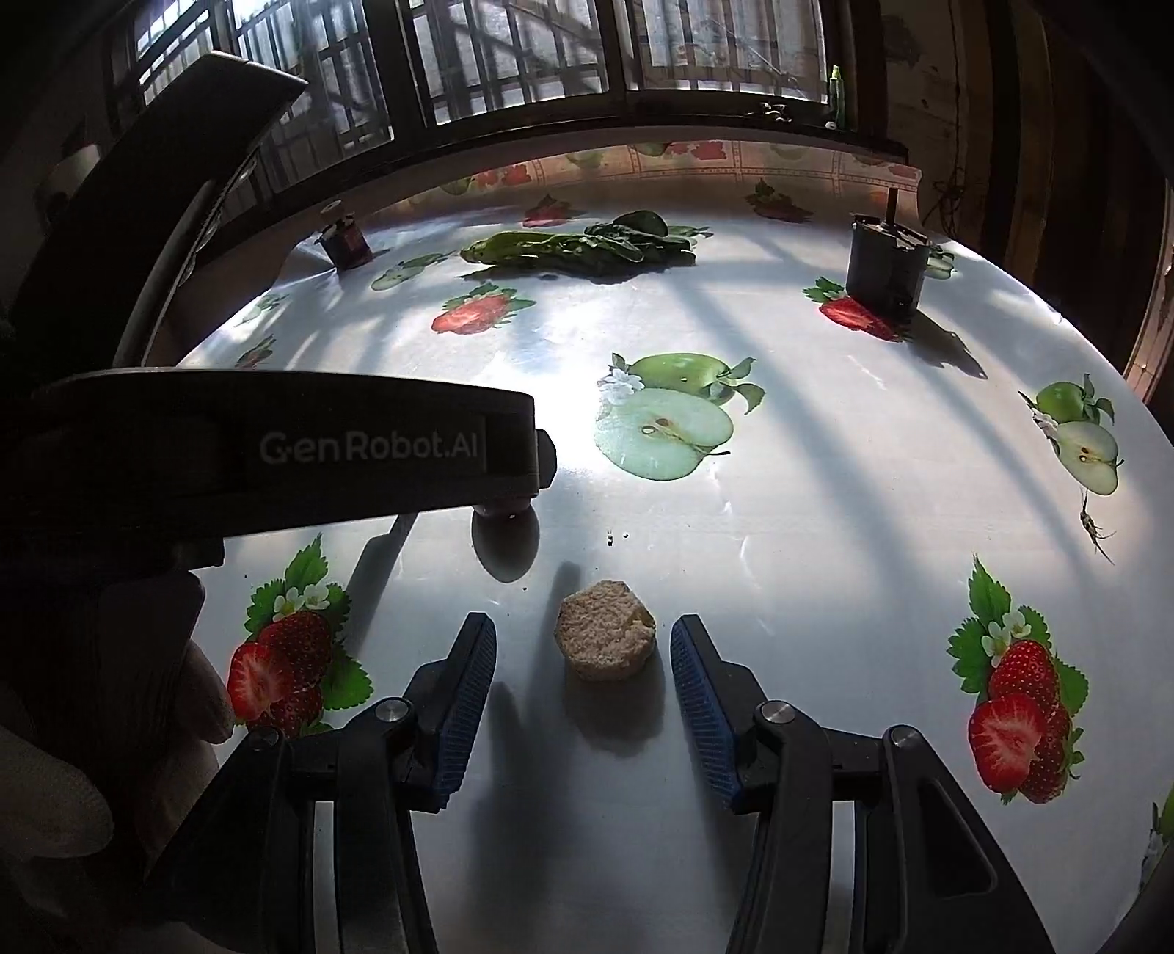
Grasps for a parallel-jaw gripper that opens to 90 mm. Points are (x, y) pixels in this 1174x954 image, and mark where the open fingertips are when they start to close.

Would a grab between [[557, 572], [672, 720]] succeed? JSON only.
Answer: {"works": true}

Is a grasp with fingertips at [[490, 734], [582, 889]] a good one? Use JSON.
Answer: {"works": false, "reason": "misses"}

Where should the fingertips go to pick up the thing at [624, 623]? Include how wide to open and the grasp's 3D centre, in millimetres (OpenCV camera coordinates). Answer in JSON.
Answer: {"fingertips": [[524, 660], [690, 623]], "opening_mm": 49, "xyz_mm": [8, 39, 125]}

